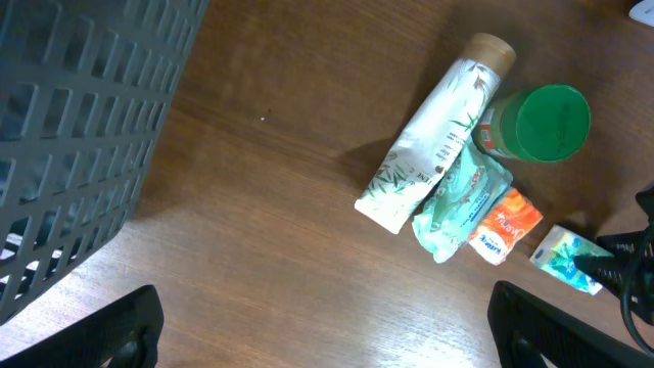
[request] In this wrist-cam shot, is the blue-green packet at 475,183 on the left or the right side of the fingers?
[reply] Right for the blue-green packet at 475,183.
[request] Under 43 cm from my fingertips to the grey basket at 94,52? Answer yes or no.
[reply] yes
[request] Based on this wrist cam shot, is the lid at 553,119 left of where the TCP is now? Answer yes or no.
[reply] no
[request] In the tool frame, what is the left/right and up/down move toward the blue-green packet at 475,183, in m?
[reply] It's 0.15 m to the right and 0.07 m down.
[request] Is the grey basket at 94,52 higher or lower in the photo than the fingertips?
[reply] The grey basket at 94,52 is higher in the photo.
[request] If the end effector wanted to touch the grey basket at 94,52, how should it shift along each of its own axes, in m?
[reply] Measured from the fingertips in the tool frame, the grey basket at 94,52 lies 0.12 m to the left, 0.06 m up and 0.11 m forward.
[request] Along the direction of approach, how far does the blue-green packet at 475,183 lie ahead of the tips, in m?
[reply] The blue-green packet at 475,183: 0.23 m.
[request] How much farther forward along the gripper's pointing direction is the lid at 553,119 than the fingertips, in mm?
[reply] The lid at 553,119: 205 mm.
